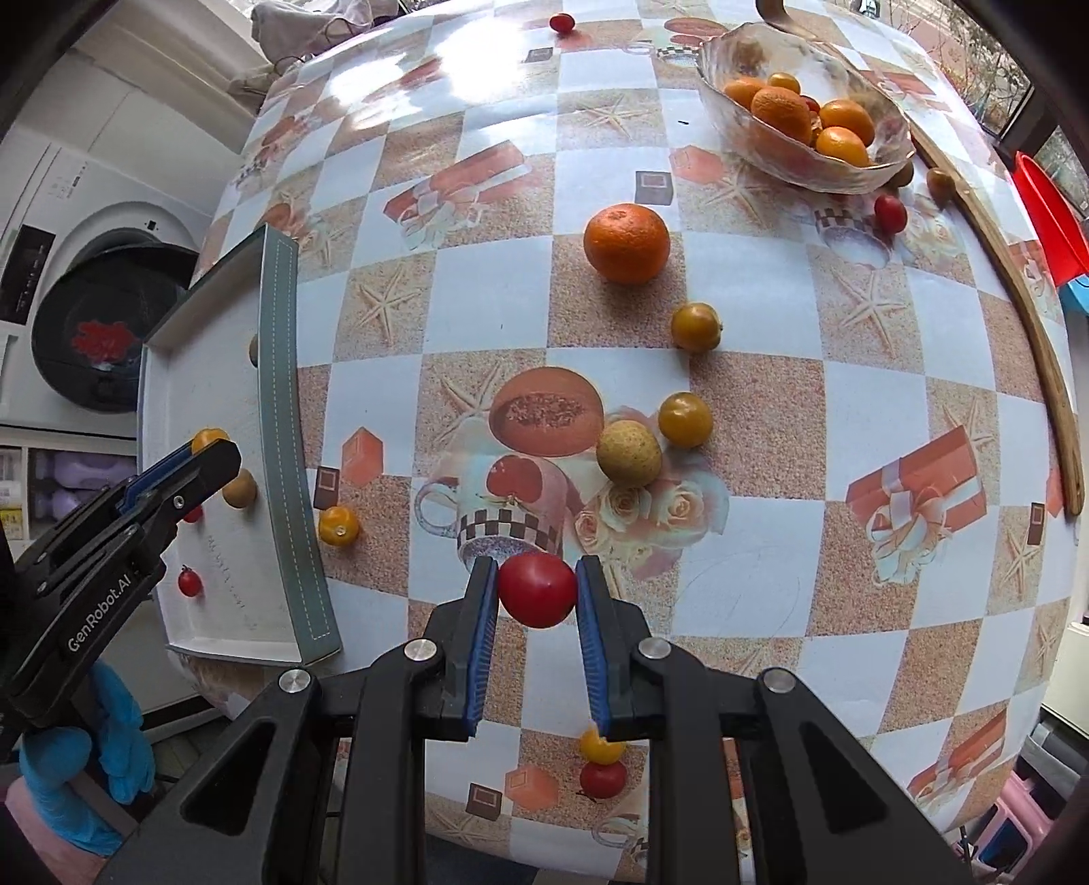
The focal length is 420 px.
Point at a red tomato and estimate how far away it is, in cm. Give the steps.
Pixel: (538, 588)
Opposite edges: (537, 552), (537, 628)
Span in pixels = 628 - 552 = 76 px
Real span ≈ 2.1 cm
Distance = focal length · real span / span in pixels = 420 · 2.1 / 76 = 11.6 cm
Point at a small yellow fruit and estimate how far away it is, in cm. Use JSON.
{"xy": [599, 751], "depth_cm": 15.4}
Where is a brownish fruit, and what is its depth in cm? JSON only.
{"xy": [693, 327], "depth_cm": 15.5}
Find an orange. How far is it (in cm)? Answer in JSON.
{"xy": [625, 241], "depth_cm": 15.1}
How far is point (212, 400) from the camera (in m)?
0.26
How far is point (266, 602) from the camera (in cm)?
23.0
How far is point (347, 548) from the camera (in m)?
0.22
